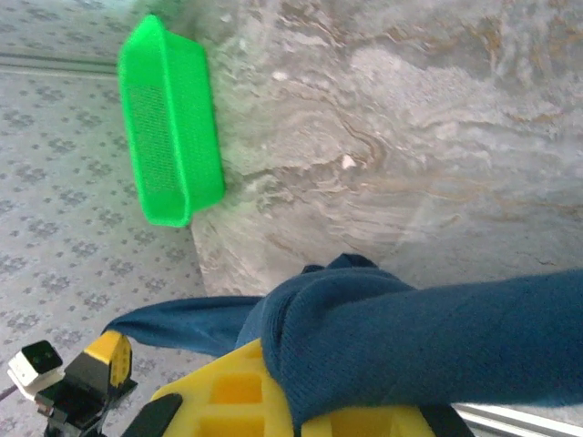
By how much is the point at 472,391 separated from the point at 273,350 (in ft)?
0.12

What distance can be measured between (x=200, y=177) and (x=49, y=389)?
38.0 centimetres

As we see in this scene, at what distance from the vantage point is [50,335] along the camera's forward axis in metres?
0.70

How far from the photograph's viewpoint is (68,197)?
0.76m

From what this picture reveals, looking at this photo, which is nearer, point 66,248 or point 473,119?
point 473,119

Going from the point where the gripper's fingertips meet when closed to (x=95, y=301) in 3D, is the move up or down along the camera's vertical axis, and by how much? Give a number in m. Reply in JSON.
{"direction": "down", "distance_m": 0.144}

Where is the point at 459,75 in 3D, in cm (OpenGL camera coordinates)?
(15.7, 13.6, -33.3)

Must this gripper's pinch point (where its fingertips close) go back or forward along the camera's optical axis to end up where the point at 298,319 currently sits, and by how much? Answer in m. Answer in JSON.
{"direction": "back", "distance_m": 0.019}

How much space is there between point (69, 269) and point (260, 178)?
47.0 centimetres

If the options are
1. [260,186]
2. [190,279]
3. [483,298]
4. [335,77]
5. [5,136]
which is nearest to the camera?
[483,298]

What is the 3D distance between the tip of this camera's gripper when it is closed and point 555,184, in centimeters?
29.9

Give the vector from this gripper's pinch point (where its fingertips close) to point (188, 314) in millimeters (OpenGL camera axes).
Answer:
(-121, -75, -315)

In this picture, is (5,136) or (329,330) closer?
(329,330)

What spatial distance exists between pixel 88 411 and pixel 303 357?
446 mm

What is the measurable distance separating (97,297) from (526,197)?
2.619 feet

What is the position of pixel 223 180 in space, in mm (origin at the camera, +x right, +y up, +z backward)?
(-135, 75, -697)

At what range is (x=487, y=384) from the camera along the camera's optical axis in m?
0.06

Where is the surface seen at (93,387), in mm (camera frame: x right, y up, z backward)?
(-228, -193, -403)

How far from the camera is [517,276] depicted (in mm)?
320

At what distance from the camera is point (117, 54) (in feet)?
2.69

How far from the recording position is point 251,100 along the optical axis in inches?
23.05

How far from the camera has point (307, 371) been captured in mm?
65

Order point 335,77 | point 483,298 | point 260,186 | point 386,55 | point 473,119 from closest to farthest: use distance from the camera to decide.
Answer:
point 483,298, point 473,119, point 386,55, point 335,77, point 260,186

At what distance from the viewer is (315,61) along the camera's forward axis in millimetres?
466

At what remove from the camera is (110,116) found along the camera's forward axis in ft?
2.75

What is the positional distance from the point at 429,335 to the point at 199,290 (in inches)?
35.39

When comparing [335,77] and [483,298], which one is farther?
[335,77]
